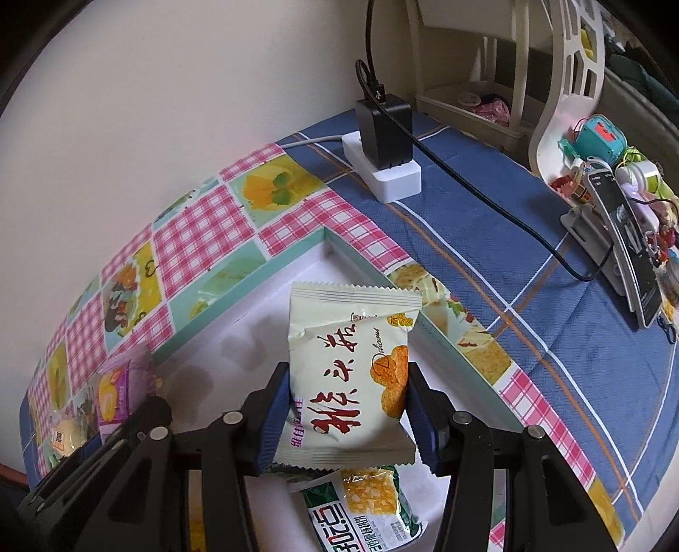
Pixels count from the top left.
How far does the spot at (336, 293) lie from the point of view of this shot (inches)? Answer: 5.0
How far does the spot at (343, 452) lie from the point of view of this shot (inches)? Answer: 3.8
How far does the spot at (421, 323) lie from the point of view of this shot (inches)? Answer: 6.1
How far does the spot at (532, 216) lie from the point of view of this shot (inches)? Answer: 8.2
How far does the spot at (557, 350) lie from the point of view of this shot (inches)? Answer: 5.8
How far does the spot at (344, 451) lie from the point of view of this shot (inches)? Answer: 3.8
